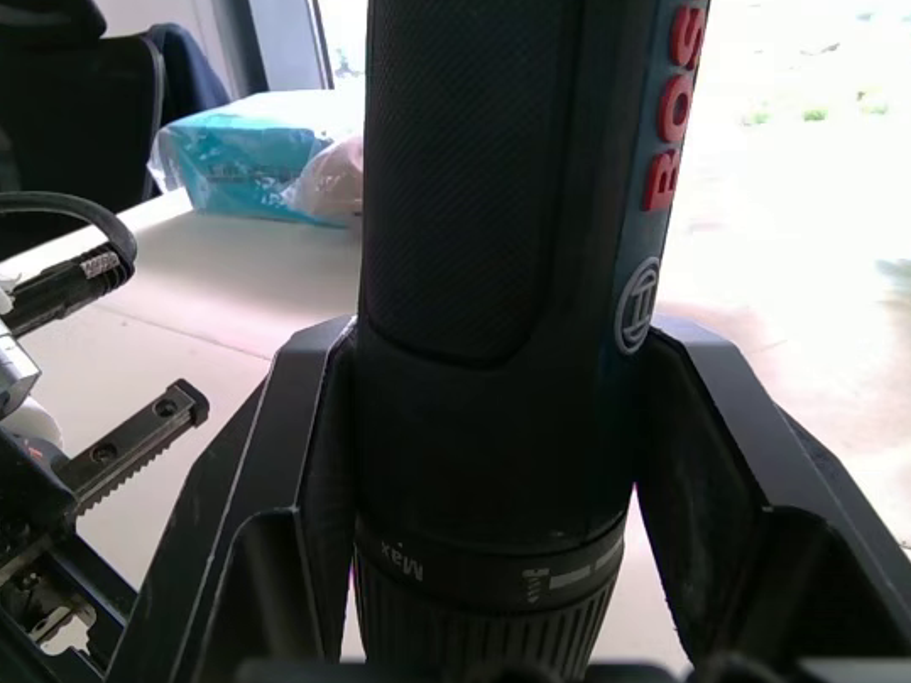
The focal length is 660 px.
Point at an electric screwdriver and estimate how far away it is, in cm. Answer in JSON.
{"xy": [541, 29], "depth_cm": 5.8}
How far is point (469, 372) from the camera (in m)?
0.07
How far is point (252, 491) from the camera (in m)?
0.06
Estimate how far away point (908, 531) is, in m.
0.23
